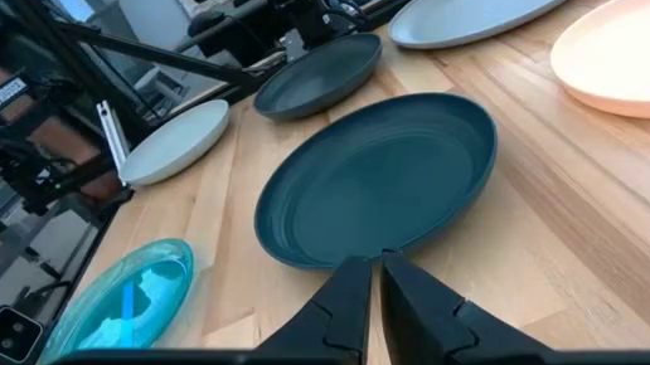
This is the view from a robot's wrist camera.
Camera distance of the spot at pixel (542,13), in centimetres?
43.5 cm
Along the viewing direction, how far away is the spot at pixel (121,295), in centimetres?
40.8 cm
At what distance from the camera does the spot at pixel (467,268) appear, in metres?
0.247 m
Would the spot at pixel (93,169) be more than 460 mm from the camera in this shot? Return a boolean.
true
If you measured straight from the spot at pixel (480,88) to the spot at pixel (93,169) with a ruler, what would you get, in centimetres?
72.1 cm
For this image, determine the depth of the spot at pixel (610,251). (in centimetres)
21.4 cm
